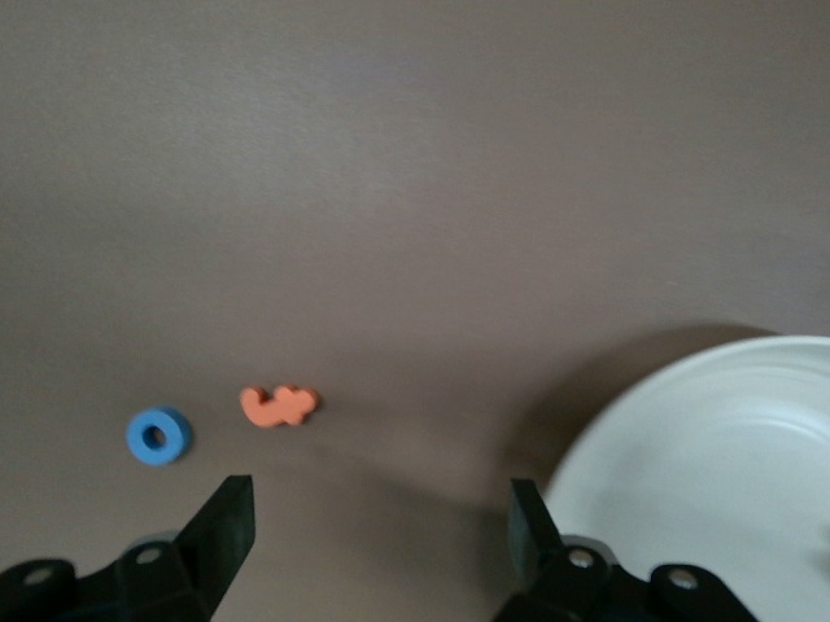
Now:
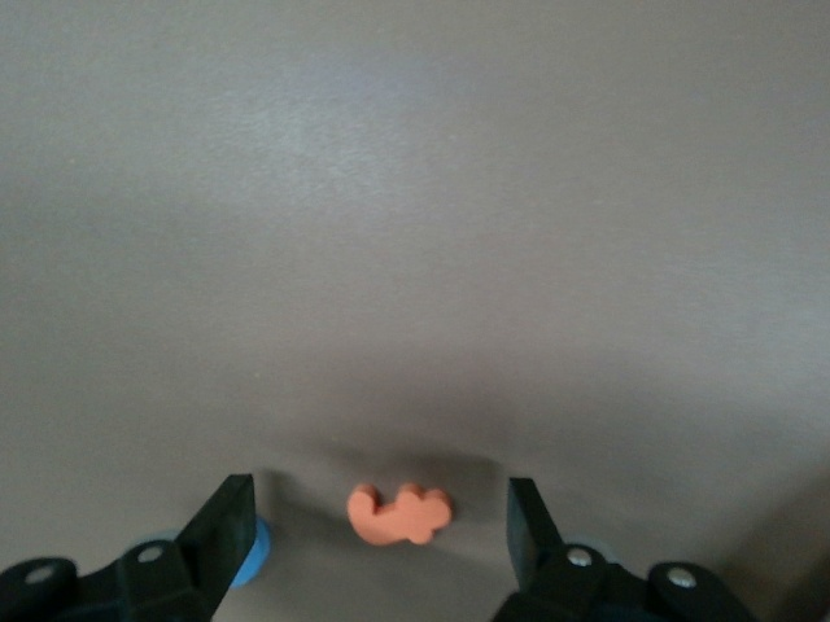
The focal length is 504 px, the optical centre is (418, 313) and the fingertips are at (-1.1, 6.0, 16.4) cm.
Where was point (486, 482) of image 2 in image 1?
[344, 381]
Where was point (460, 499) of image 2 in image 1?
[324, 394]
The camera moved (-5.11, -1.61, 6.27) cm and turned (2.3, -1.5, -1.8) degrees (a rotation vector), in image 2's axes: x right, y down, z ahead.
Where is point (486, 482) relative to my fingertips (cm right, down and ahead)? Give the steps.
Same point in image 1: (344, 381)
Lens distortion: small
Without the rotation = (344, 381) rotated by (-2.3, 1.5, 1.8) degrees = (355, 399)
Disparity in x = 355 - 486 = -131 px
Pixels from centre = 355 - 418 = -63 px
Depth = (focal length * move right - pixels from centre * move ahead) / disparity = (504 * (-5.11) - (-63) * 6.27) / (-131) = (-2575.44 - (-395.01)) / (-131) = -2180.43 / (-131) = 16.6 cm
Right of the camera = (x - centre x) * depth / focal length = (486 - 418) * 16.6 / 504 = 2.2 cm
Down from the camera = (y - centre y) * depth / focal length = (482 - 313) * 16.6 / 504 = 5.6 cm
Offset = (right, down, depth) - fingertips = (2.2, 5.6, 16.6) - (-1.1, 6.0, 16.4) = (3.3, -0.4, 0.2) cm
Between the fingers? maybe
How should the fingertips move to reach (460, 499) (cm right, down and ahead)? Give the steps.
Same point in image 1: (324, 394)
Lens distortion: small
Without the rotation = (324, 394) rotated by (-2.3, 1.5, 1.8) degrees = (334, 412)
Disparity in x = 334 - 460 = -126 px
Pixels from centre = 334 - 418 = -84 px
Depth = (focal length * move right - pixels from centre * move ahead) / disparity = (504 * (-5.11) - (-84) * 6.27) / (-126) = (-2575.44 - (-526.68)) / (-126) = -2048.76 / (-126) = 16.3 cm
Right of the camera = (x - centre x) * depth / focal length = (460 - 418) * 16.3 / 504 = 1.4 cm
Down from the camera = (y - centre y) * depth / focal length = (499 - 313) * 16.3 / 504 = 6.0 cm
Offset = (right, down, depth) - fingertips = (1.4, 6.0, 16.3) - (-1.1, 6.0, 16.4) = (2.5, 0.0, -0.1) cm
Between the fingers? maybe
